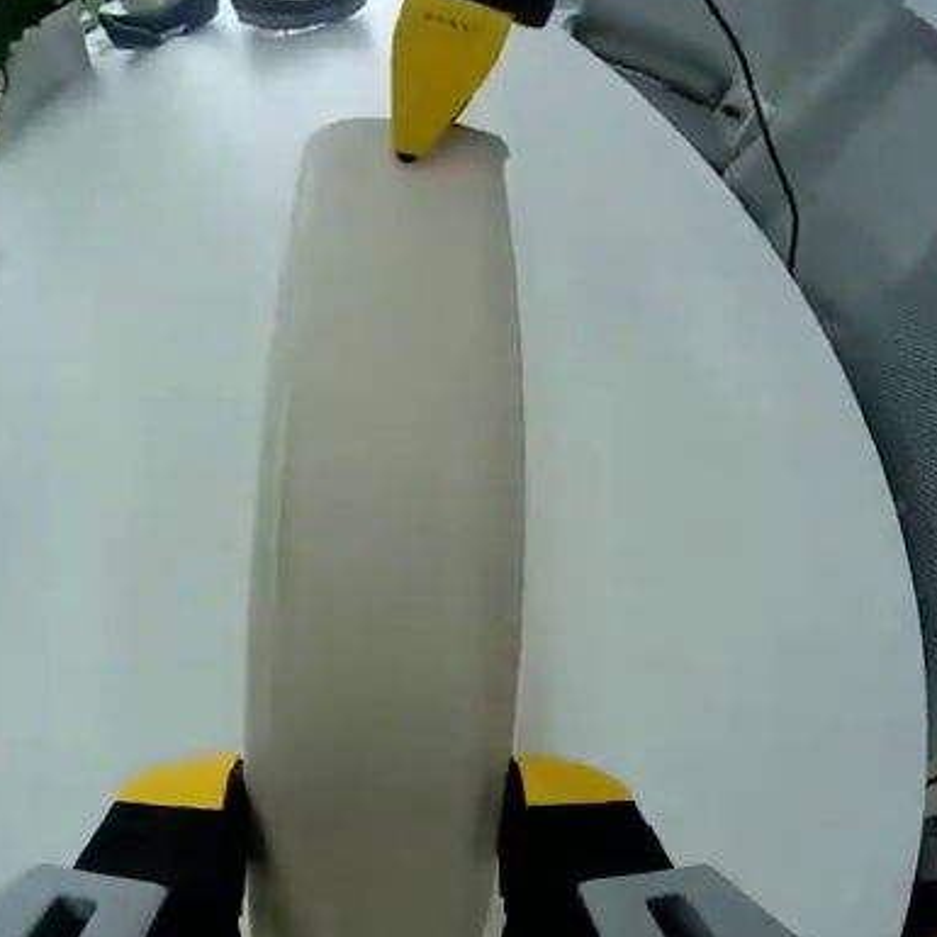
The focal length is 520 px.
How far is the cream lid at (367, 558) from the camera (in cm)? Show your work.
Real size ~ 5.5 cm
Edges: (251, 553), (521, 566)
Size in the image = sqrt((521 - 251)**2 + (566 - 553)**2) = 270 px
Distance from the camera = focal length * real size / size in the image = 520 * 5.5 / 270 = 10.6 cm
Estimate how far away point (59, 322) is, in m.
0.24
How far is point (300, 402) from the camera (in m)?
0.10
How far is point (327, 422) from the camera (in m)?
0.10
